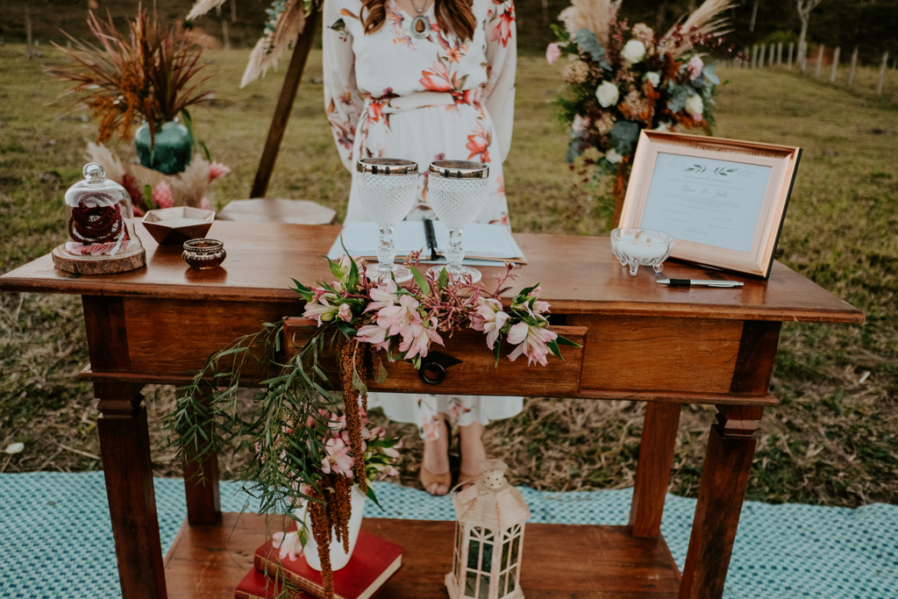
### How long is the open guest book at (432, 241) in actual size? In m, please.
0.32 m

### Give me a length estimate for the cut glass goblet at (457, 208). In m, please.
0.18 m

### how wide the cut glass goblet at (457, 208) is? In m, please.
0.08 m

### the glass cloche broader than 0.22 m
(yes/no)
no

### When you look at this photo, can you tell me which of the two, the pink lily flower arrangement at (428, 313) or the dried flower arrangement at (132, 74), is positioned farther away from the camera that took it?
the dried flower arrangement

### width of the pink lily flower arrangement at (428, 313)? In m, please.
0.41 m

